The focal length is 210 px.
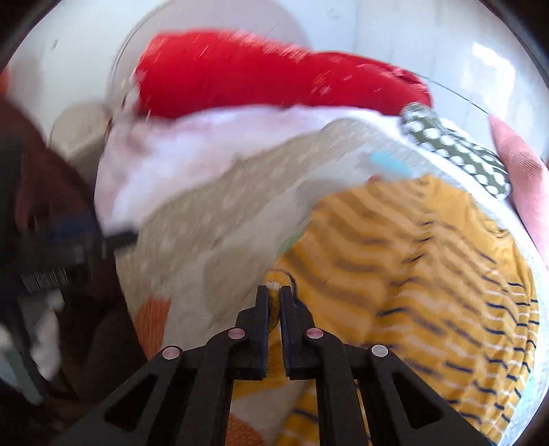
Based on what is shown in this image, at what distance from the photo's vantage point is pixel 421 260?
0.20m

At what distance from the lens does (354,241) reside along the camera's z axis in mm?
226

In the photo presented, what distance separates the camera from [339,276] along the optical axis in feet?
0.65

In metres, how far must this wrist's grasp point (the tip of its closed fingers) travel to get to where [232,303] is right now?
0.07

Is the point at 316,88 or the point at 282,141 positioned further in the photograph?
the point at 316,88

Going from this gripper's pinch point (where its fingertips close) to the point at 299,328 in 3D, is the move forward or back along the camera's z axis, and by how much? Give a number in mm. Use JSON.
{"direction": "back", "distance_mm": 47}

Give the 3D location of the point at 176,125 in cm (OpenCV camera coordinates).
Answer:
(-26.6, -31.4, 49.2)

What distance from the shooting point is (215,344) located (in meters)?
0.07

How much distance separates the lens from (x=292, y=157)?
1.140 feet

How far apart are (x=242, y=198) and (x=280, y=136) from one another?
22.0 cm

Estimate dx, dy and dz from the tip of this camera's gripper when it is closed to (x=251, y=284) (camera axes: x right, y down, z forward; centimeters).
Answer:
(-2.0, 1.1, 7.4)

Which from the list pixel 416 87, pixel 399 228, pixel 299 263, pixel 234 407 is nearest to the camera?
pixel 234 407

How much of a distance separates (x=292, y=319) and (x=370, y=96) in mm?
716

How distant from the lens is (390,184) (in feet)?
0.96

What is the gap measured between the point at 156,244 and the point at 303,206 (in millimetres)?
196

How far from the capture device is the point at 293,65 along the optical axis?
0.43 meters

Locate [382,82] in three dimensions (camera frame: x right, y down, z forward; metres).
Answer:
(0.386, -0.529, 0.506)

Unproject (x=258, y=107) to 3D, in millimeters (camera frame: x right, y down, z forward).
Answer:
(-35, -369, 525)

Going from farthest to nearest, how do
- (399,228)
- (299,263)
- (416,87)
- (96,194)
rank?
(416,87)
(96,194)
(399,228)
(299,263)

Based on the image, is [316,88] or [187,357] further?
[316,88]

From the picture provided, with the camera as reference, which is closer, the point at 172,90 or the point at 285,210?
the point at 285,210

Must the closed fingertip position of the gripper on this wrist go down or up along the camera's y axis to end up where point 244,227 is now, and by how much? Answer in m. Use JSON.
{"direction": "up", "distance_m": 0.047}

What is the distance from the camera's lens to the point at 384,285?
0.603 feet

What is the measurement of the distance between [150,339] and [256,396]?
0.383 ft

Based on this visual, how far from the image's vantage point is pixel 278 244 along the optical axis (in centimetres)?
23.8

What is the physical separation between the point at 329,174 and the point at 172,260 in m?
0.27

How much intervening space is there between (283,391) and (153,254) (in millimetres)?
198
